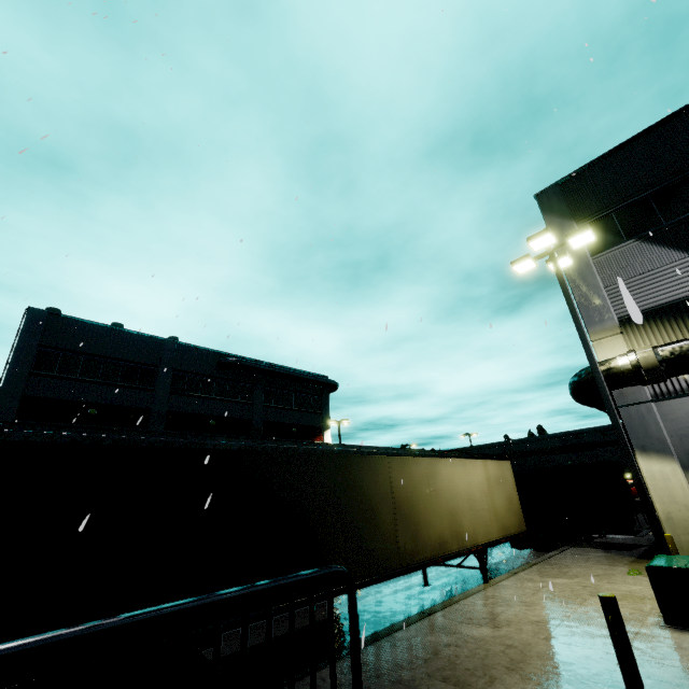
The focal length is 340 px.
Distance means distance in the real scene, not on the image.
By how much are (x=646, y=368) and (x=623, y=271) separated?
440 cm

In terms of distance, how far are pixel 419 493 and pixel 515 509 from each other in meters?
5.92

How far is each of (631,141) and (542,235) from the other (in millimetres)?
7711

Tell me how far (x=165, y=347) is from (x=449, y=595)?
24794 mm

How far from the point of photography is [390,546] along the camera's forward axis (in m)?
7.97

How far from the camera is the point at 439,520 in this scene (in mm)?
9539

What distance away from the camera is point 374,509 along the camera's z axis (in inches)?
315

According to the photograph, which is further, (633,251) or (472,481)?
(633,251)

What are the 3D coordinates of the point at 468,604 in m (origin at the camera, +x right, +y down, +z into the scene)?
(3.14, 6.56, 8.69)

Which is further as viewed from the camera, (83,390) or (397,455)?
(83,390)

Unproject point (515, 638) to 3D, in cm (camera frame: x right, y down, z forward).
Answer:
(325, 560, 655)

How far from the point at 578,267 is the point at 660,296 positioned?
2.86 m

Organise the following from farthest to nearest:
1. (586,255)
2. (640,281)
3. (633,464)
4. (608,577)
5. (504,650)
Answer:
(586,255) > (640,281) > (608,577) > (633,464) > (504,650)

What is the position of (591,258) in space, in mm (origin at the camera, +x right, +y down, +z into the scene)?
(9957, -3449, 13883)

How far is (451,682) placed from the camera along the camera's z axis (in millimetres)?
5238

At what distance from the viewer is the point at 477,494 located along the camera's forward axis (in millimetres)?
11336

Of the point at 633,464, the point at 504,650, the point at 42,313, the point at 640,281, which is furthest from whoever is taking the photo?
the point at 42,313

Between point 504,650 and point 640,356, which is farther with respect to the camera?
point 640,356

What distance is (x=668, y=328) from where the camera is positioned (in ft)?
38.3

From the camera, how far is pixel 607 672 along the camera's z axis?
5203mm

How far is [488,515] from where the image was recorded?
37.3 feet

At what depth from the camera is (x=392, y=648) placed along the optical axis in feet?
21.4

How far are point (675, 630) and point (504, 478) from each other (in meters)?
6.59
